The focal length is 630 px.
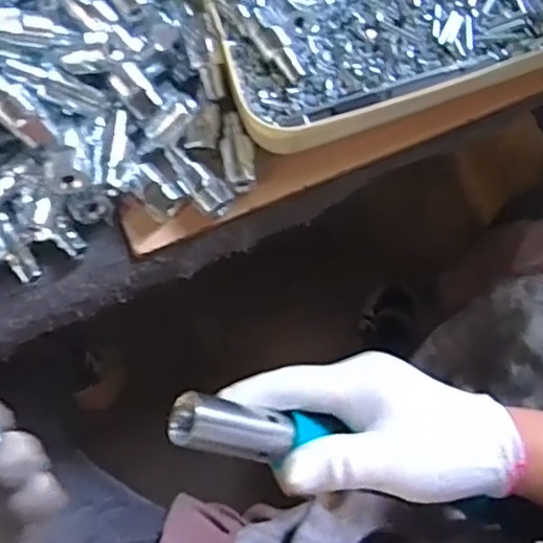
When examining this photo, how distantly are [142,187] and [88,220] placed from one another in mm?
36

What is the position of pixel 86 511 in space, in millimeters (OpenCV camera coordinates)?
(-133, 169, 511)

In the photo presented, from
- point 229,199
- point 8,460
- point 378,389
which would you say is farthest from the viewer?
point 229,199

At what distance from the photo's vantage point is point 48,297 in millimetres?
388

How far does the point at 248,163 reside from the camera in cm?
37.8

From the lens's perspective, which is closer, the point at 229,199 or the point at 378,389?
the point at 378,389

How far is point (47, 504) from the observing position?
12.66 inches

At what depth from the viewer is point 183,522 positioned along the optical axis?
532 mm

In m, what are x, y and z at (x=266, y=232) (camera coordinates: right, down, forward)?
(-0.002, -0.027, 0.402)

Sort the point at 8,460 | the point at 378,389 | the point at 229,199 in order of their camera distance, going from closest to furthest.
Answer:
the point at 8,460 < the point at 378,389 < the point at 229,199

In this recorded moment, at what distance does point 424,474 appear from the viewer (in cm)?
32.3

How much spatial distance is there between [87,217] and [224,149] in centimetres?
8.9

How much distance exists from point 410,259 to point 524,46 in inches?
25.99

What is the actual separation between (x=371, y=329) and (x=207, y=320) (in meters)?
0.23

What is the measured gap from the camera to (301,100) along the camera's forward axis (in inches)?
14.50

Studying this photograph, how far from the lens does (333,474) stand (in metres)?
0.32

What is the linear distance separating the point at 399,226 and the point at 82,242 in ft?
2.36

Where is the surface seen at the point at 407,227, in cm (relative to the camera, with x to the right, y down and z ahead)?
(22.6, -7.7, 101.8)

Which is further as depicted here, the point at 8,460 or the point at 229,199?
the point at 229,199

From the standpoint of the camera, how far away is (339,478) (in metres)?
0.32

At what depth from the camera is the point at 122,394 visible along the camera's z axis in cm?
93.5

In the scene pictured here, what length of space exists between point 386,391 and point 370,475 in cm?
4.4
